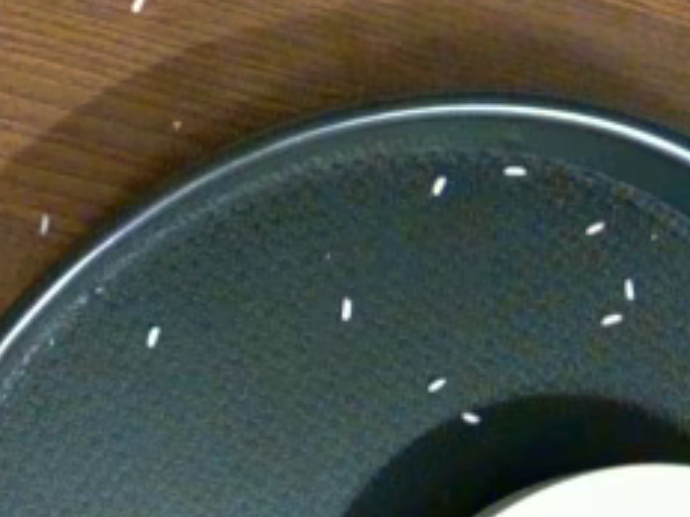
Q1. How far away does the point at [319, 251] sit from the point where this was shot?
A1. 299 mm

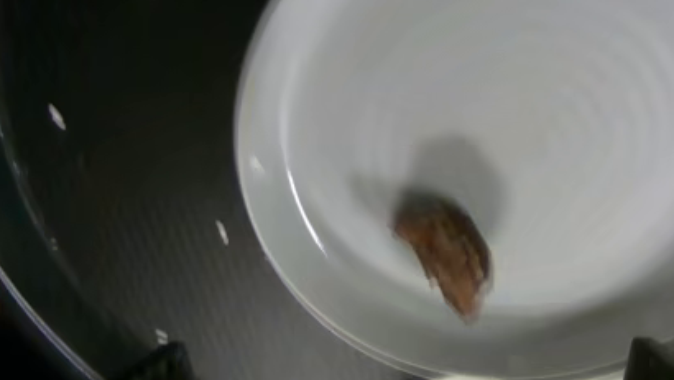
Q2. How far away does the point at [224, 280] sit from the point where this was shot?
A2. 229 mm

